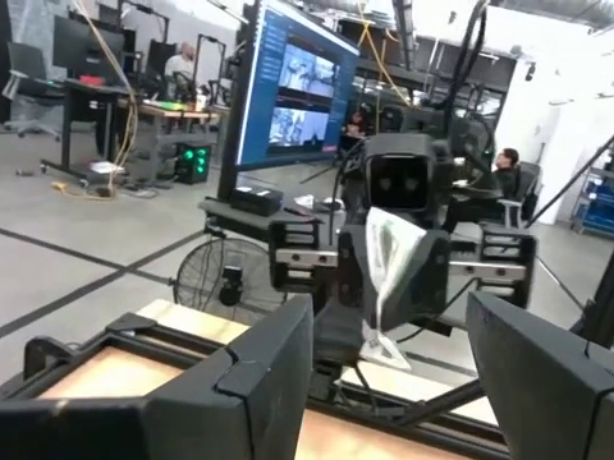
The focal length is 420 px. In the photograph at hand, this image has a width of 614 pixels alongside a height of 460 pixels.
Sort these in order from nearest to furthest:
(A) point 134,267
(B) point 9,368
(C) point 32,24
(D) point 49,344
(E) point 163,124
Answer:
1. (D) point 49,344
2. (B) point 9,368
3. (A) point 134,267
4. (E) point 163,124
5. (C) point 32,24

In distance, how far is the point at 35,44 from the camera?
5.072 meters

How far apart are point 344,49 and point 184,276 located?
4.239 feet

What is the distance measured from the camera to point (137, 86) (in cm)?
430.5

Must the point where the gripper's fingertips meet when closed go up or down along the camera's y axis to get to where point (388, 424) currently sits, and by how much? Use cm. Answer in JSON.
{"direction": "down", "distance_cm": 28.5}

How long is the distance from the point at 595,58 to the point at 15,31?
6.910 metres

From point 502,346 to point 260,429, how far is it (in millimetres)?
51

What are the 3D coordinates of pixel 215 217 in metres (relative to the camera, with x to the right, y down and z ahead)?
(-0.237, -0.032, 1.122)

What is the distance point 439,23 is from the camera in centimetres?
492.9

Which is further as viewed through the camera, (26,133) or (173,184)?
(26,133)

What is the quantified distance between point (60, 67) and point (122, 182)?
1094mm

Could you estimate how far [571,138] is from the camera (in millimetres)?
5114

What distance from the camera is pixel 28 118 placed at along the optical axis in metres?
5.279

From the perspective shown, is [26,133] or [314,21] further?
[26,133]

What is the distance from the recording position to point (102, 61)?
3989mm

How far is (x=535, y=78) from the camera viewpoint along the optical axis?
5051 millimetres

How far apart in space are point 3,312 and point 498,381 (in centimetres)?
251.3

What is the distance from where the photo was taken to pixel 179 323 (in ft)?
2.641

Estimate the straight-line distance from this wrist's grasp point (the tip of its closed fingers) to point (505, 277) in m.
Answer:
0.200

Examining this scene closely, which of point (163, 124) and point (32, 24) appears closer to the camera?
point (163, 124)

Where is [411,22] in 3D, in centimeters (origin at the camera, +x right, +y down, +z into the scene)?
(123.3, -245.6, 479.4)

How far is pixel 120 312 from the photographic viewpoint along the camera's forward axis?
2265 millimetres

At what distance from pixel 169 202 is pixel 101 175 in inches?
24.56

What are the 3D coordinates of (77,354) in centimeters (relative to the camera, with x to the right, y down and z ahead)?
(-34.1, 18.7, 65.1)

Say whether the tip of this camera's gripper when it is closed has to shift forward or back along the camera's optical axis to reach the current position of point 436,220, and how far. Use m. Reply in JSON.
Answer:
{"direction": "forward", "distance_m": 0.190}

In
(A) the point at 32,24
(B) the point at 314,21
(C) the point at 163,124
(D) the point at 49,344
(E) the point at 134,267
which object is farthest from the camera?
(A) the point at 32,24

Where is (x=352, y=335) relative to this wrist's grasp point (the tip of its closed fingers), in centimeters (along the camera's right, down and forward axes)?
(5.0, 14.3, 52.7)
